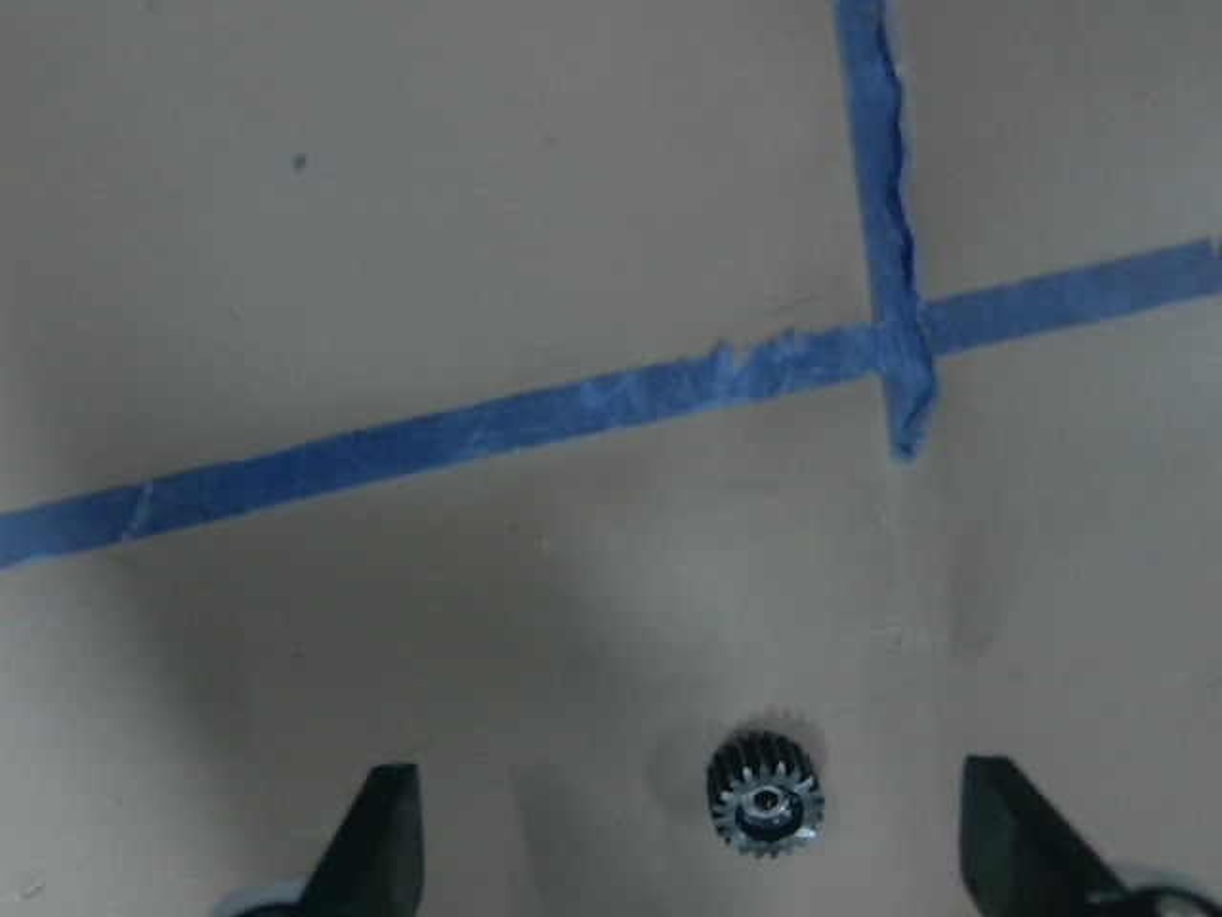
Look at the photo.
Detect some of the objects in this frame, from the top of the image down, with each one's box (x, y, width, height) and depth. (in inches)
- blue tape: [836, 0, 102, 460]; 5.7 in
- blue tape: [922, 241, 300, 112]; 6.1 in
- blue tape: [0, 327, 876, 240]; 6.1 in
- small metal gear: [706, 732, 117, 126]; 6.9 in

